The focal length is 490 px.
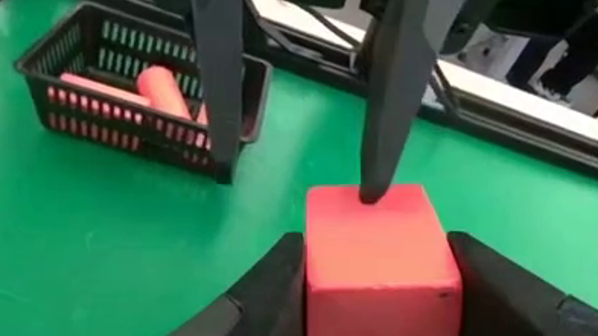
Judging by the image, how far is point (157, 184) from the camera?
0.339 metres

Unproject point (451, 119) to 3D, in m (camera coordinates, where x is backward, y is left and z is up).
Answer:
(-0.526, -0.165, 0.053)

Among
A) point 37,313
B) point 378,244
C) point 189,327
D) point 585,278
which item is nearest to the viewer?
point 189,327

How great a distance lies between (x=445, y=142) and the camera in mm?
510

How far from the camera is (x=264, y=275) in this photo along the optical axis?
0.271ft

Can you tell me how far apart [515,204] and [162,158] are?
326 mm

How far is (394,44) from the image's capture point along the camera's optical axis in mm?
106

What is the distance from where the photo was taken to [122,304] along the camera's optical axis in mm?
268

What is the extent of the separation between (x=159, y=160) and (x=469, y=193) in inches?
10.91

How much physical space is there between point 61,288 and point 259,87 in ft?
0.657

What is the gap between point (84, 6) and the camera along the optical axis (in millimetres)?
376

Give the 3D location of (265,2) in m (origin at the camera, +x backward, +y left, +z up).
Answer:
(-0.600, 0.040, 0.201)

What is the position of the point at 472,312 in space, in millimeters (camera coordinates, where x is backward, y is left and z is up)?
(-85, -30, -25)

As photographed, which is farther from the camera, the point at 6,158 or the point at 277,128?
the point at 277,128

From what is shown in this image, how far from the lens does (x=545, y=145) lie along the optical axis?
0.546 metres

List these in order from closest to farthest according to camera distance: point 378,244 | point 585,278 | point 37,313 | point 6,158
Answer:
1. point 378,244
2. point 37,313
3. point 6,158
4. point 585,278

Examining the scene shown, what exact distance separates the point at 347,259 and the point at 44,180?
0.909 ft

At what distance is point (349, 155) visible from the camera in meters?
0.436

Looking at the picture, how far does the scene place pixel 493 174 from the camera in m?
0.491

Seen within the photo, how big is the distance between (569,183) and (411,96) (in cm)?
50.4

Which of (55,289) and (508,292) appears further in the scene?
(55,289)

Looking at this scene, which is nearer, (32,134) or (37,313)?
(37,313)

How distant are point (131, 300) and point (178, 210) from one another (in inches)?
2.89
